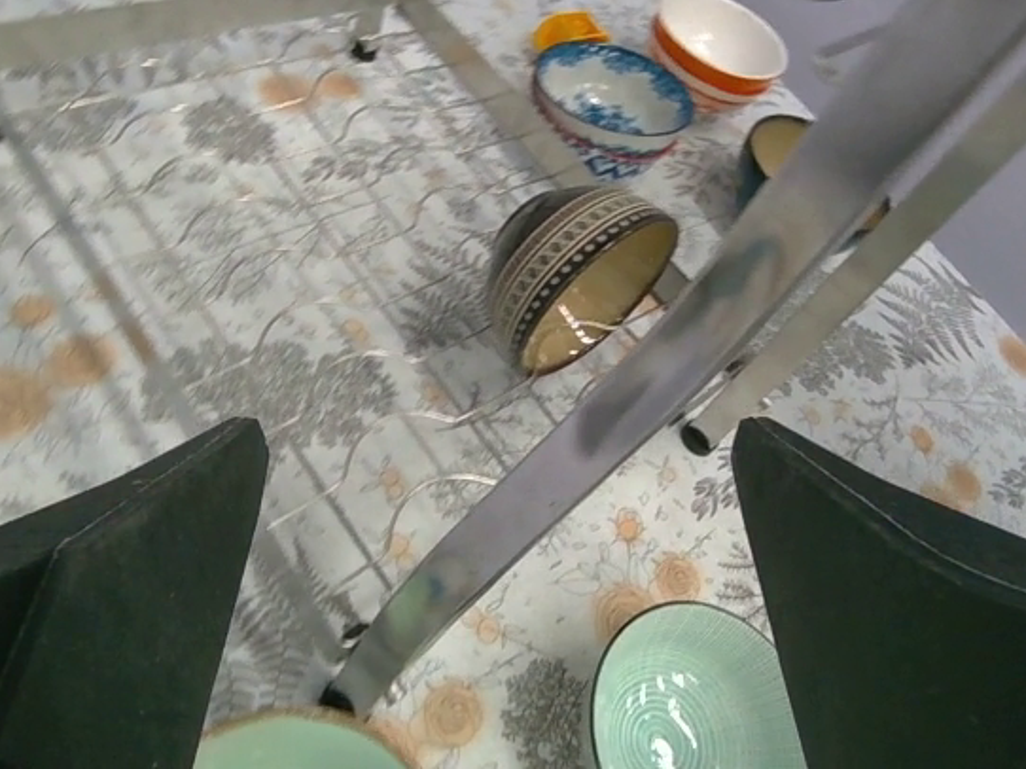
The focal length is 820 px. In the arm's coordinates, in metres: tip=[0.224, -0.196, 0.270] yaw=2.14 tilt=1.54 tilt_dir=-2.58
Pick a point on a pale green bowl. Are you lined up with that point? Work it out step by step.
Pale green bowl: pixel (686, 701)
Where the gripper would land if it went straight down: (302, 728)
Gap right in the image ~ 0.173 m
Gap up in the image ~ 0.020 m
Image right, in the arm's axes = (cos(yaw), sin(yaw)) = (cos(2.14), sin(2.14)) = (-0.539, 0.842)
Image up, in the arm's axes = (-sin(yaw), cos(yaw)) = (-0.842, -0.539)
Move = gap right * image right + gap up * image up = 0.173 * (-0.539, 0.842) + 0.020 * (-0.842, -0.539) = (-0.110, 0.135) m
New position = tip + move = (0.224, -0.196) + (-0.110, 0.135) = (0.114, -0.061) m
Distance to move = sqrt((-0.110)**2 + 0.135**2) = 0.174 m
Lined up (within 0.02 m)? 0.174 >= 0.02, so no
